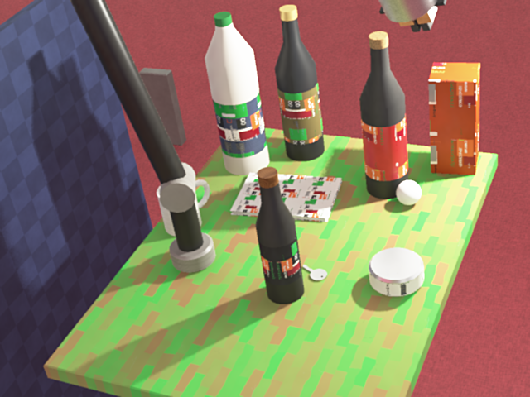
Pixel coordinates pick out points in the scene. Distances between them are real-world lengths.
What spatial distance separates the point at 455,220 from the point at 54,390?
36.77 inches

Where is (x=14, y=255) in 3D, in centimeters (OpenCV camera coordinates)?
(-47.9, 10.9, 171.9)

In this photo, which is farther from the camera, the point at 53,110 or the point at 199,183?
the point at 53,110

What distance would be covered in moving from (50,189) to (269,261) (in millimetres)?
624

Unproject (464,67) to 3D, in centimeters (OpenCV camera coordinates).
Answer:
(34.6, -22.7, 155.2)

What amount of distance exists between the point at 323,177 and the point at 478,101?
30.9 centimetres

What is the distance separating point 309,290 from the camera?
1425 mm

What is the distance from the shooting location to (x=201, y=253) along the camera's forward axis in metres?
1.48

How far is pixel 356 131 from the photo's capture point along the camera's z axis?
3.35 m

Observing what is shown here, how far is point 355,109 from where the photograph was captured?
11.409 feet

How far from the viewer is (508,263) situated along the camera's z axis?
2.65 m

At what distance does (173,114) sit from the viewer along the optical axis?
3344mm

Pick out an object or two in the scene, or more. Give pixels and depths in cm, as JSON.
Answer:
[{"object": "can", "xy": [396, 272], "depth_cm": 138.1}, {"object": "ball", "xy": [408, 193], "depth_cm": 154.5}]

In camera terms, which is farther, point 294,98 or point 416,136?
point 416,136

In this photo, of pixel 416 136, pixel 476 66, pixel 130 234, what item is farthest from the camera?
pixel 416 136

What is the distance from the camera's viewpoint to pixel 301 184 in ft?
5.42

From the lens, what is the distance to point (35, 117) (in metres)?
1.72

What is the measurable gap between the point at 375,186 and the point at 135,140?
205.2 centimetres
